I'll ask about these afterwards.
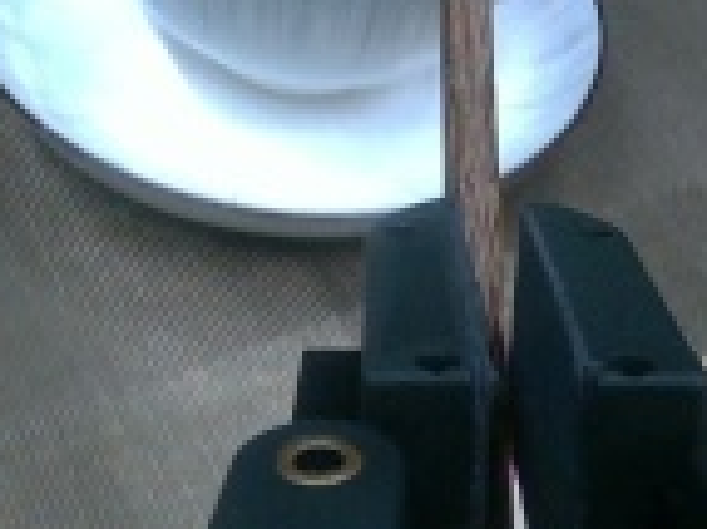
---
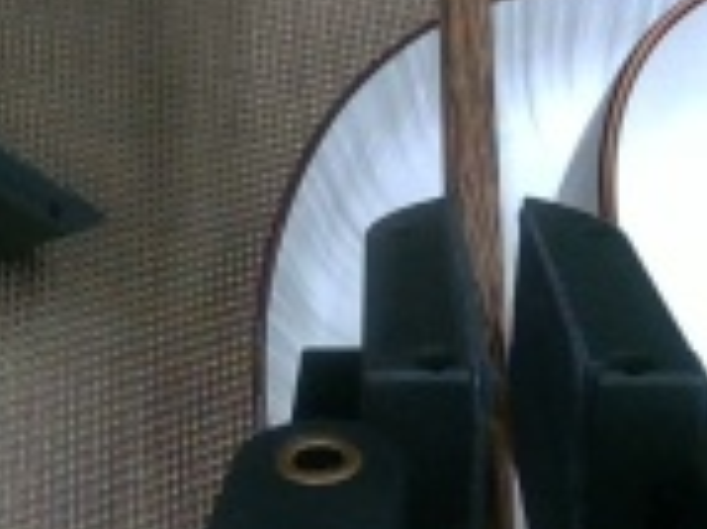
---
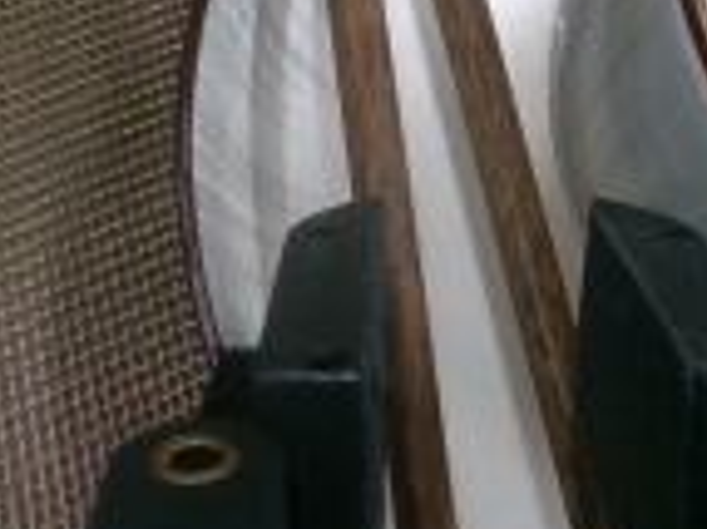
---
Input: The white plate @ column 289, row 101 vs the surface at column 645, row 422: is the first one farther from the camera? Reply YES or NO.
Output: YES
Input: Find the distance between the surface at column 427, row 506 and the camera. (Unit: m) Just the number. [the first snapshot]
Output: 0.078
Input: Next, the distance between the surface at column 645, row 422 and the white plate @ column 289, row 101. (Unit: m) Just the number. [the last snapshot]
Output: 0.077
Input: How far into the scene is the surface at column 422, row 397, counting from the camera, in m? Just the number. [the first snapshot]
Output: 0.077
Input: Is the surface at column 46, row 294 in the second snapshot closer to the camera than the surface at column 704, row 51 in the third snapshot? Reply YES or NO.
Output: NO
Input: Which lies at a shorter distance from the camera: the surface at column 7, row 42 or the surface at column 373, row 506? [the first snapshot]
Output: surface at column 373, row 506
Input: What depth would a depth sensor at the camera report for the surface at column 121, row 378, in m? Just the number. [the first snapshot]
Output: 0.252
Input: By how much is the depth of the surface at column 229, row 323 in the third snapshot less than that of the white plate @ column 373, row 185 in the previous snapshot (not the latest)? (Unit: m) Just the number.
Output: 0.082
